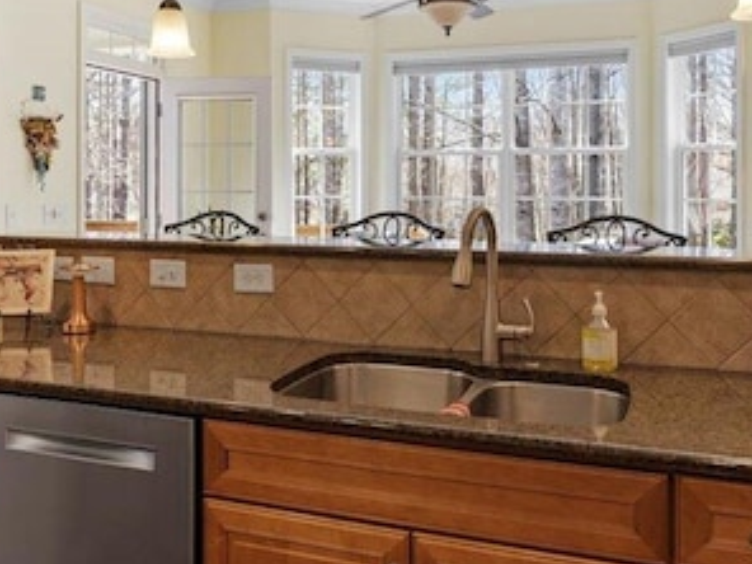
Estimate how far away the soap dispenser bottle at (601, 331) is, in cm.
187.0
